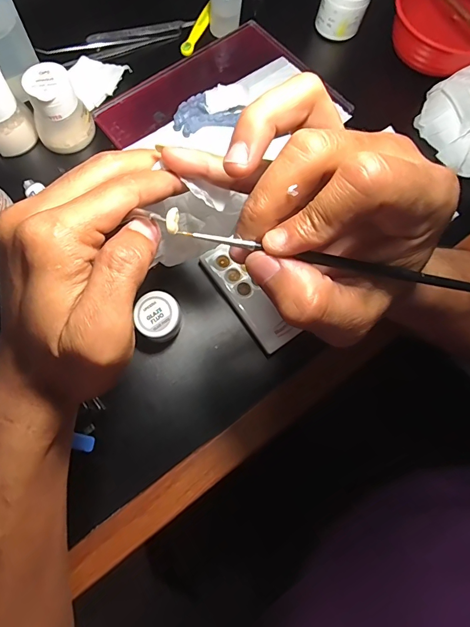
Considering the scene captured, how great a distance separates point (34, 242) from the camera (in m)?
0.14

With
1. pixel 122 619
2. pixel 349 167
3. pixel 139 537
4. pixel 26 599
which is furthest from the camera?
pixel 122 619

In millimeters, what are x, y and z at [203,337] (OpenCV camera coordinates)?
(-26, 16, 309)

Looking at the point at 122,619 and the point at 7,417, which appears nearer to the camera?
the point at 7,417

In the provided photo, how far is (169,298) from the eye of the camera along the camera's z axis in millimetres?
278

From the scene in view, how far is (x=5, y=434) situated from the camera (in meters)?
0.18

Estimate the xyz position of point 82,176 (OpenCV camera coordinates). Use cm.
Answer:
(-6.9, -6.2, 16.6)

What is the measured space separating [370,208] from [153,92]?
298 millimetres

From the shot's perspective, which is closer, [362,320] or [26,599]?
[362,320]

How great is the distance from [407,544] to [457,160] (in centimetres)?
33.3

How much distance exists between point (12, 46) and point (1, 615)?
38.9 centimetres

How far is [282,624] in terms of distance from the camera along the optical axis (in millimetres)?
447

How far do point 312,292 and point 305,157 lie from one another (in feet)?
0.17

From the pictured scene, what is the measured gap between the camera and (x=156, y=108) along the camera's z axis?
343 mm

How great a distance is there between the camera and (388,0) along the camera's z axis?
0.35 m

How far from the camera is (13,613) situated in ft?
0.64

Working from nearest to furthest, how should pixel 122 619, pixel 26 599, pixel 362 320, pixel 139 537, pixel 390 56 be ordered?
pixel 362 320 → pixel 26 599 → pixel 139 537 → pixel 390 56 → pixel 122 619

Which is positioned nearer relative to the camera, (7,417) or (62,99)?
(7,417)

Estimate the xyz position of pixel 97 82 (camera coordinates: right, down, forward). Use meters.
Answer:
(-0.133, -0.223, 0.344)

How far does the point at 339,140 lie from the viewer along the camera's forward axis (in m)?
0.15

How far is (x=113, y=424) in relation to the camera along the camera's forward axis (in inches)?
11.55

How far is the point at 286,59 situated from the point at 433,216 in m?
0.30

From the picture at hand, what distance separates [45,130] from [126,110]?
0.249ft
